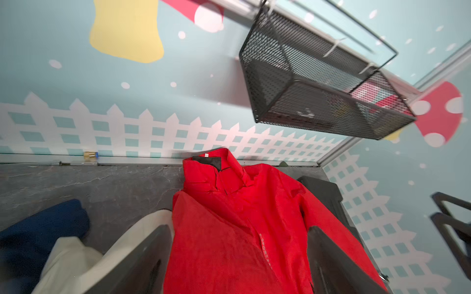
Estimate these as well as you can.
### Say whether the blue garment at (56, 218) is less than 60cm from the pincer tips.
yes

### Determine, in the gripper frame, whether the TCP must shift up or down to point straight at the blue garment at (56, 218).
down

